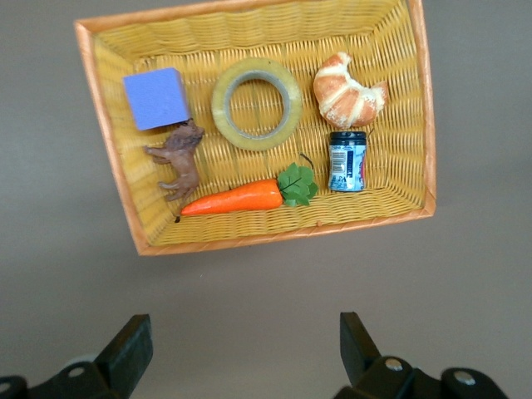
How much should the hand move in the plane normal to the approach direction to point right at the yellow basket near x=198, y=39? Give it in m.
Left: 0.073 meters; up: 0.232 meters.
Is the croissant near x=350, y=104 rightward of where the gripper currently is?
Yes.
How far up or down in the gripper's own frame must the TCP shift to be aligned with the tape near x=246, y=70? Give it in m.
Up: 0.189 meters.
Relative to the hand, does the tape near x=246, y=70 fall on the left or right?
Left.
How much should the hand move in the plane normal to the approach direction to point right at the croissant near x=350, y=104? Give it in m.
Right: 0.116 meters; up: 0.152 meters.
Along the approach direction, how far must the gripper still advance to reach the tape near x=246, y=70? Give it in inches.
About 9.6 inches.
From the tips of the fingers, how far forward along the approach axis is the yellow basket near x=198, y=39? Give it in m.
About 0.263 meters.
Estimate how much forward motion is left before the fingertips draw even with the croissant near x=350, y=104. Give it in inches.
About 10.0 inches.
